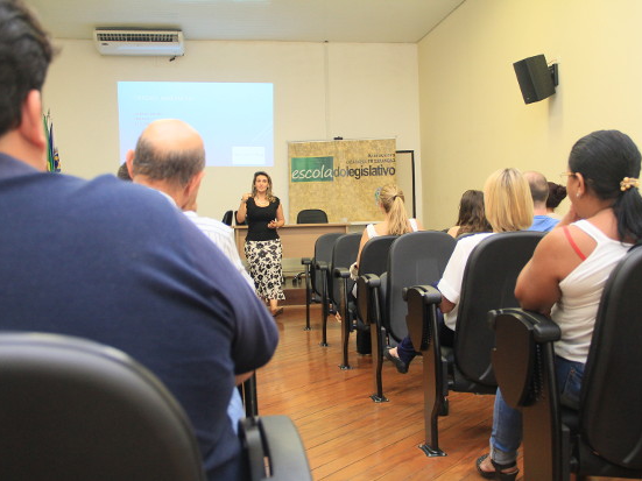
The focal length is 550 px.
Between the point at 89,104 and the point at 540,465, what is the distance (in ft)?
25.1

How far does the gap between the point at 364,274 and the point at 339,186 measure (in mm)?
4799

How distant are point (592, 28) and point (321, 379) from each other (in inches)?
141

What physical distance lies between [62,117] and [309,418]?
641 centimetres

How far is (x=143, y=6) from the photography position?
664 centimetres

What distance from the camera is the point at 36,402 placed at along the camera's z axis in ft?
1.47

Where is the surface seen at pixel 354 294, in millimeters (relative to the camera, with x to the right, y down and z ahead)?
(223, 355, 3637)

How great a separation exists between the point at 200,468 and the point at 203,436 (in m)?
0.18

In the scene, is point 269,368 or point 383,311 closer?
point 383,311

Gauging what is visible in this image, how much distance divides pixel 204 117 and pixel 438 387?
21.1ft

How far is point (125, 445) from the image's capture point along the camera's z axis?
49 cm

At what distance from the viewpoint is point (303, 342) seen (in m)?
4.61

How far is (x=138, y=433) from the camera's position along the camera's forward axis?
481mm

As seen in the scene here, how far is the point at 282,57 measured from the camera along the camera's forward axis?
26.1 feet

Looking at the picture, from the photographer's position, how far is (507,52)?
231 inches

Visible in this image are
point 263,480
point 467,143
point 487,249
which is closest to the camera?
point 263,480

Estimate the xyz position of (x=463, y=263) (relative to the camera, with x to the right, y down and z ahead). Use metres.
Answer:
(0.55, 0.09, 2.12)

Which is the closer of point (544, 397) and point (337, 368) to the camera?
point (544, 397)

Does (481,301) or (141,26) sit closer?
(481,301)

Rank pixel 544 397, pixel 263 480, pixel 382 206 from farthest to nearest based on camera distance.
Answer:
pixel 382 206
pixel 544 397
pixel 263 480

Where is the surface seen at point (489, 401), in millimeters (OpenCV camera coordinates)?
(913, 869, 2976)

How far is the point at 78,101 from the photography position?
24.7 feet

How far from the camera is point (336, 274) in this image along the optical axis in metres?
3.56
